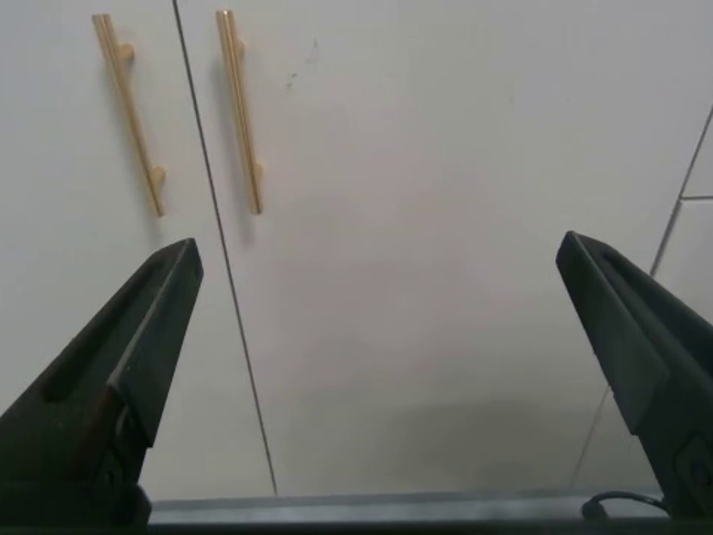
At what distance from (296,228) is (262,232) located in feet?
0.10

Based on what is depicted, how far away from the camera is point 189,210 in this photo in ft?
1.27

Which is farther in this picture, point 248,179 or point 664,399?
point 248,179

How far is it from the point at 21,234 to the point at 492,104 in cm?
39.0

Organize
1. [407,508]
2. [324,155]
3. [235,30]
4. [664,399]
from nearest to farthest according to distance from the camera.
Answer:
[664,399] < [235,30] < [324,155] < [407,508]

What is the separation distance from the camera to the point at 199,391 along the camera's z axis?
0.52 metres

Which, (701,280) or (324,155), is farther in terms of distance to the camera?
(701,280)

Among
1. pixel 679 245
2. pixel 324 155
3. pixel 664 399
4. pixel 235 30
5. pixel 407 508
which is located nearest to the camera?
pixel 664 399

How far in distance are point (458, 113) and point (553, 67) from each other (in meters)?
0.07

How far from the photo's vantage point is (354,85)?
1.115 ft

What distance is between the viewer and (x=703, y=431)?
0.258 feet

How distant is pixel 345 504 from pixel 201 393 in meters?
0.36

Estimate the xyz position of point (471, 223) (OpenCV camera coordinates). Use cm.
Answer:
(9.7, -3.7, 41.3)

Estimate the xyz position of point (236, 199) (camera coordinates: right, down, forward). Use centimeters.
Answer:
(-9.7, -5.4, 38.6)

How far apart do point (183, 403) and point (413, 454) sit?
29.0 centimetres

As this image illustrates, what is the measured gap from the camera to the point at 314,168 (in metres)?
0.37

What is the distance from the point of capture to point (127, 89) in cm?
32.7

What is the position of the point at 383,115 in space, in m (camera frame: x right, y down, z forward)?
(0.019, -0.111, 0.354)

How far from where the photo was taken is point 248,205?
380mm

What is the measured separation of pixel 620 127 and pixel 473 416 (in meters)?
0.35

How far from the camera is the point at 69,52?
31.4 centimetres

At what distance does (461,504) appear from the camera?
0.76 meters

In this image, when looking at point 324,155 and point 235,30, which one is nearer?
point 235,30
